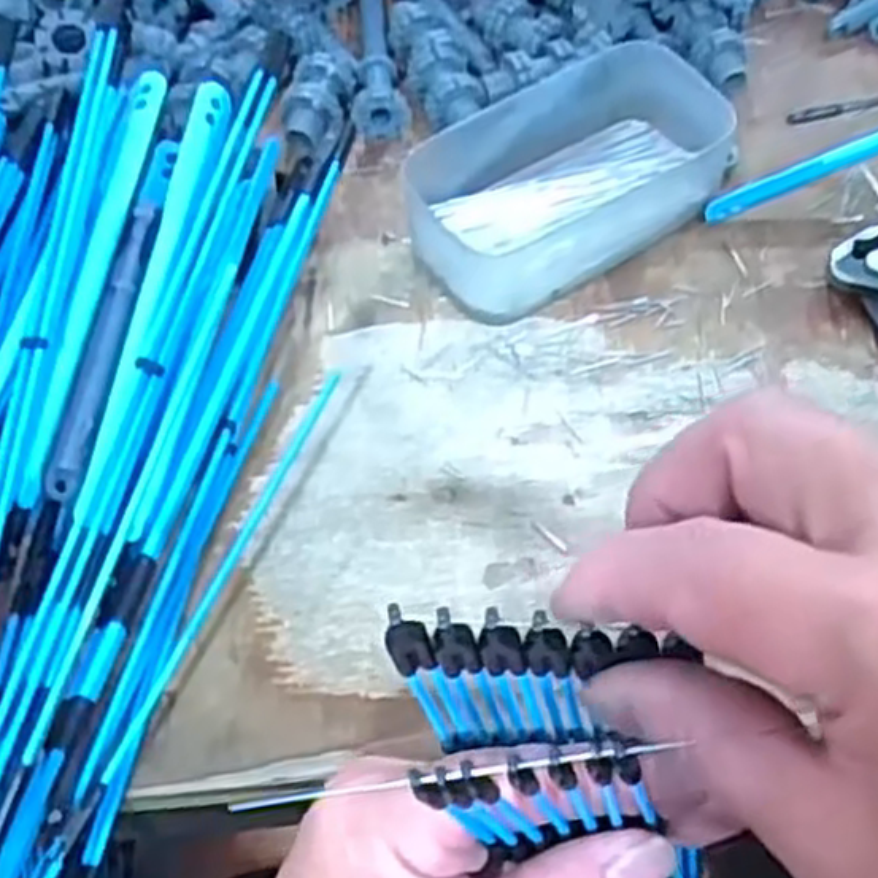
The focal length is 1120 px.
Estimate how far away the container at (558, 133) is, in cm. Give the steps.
Endpoints: (420, 261), (723, 95)
Actual size ~ 12.6 cm
Size in the image = sqrt((723 - 420)**2 + (261 - 95)**2) = 345 px
Distance = focal length * actual size / size in the image = 1120 * 12.6 / 345 = 40.9 cm
